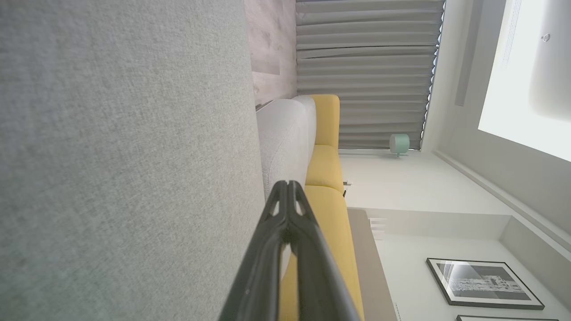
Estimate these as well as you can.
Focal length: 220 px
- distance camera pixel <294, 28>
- Roughly 3.00 m
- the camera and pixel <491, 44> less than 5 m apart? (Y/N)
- Y
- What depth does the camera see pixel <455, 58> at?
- Roughly 3.00 m
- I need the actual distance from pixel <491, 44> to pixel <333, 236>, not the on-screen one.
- Roughly 3.08 m
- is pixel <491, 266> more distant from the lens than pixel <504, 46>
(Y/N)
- N
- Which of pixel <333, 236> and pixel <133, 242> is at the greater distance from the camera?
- Pixel <333, 236>
